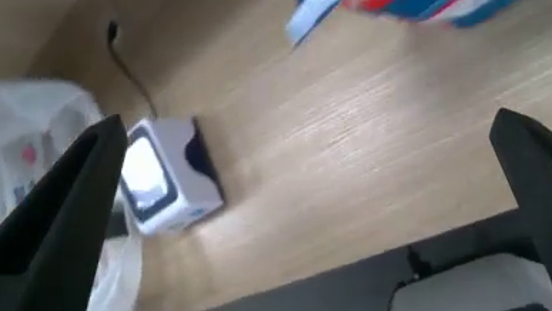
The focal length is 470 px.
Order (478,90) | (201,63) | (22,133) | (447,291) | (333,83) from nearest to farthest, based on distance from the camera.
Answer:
(478,90) < (333,83) < (201,63) < (22,133) < (447,291)

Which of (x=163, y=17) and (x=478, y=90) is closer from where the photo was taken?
(x=478, y=90)

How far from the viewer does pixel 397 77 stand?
1.220 feet

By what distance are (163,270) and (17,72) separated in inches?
18.16

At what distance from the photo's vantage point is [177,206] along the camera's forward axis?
18.28 inches

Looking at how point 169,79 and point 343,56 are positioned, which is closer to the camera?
point 343,56

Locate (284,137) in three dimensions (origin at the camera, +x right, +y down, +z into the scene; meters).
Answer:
(0.008, -0.017, 0.441)

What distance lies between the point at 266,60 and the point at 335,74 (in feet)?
0.266

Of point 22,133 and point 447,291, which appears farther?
point 447,291

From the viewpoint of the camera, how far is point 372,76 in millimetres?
385

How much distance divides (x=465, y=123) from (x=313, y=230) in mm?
161

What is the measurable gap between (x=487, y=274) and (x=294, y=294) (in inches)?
22.01

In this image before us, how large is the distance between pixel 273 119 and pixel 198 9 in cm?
16.1

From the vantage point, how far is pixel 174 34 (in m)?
0.535

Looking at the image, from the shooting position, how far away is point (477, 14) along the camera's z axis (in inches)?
12.71

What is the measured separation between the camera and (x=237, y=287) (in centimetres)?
48.5

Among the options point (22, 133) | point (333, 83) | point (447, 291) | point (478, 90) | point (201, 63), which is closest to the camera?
point (478, 90)

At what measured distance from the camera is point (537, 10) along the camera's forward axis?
0.312 meters

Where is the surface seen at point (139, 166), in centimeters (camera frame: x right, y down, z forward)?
(-14.4, 1.1, 48.9)

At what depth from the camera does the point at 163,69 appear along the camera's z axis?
1.804 feet

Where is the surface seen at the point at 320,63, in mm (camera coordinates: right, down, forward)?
(39, -82, 415)

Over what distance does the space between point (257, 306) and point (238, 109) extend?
1044 millimetres

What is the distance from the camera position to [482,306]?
85.6 cm
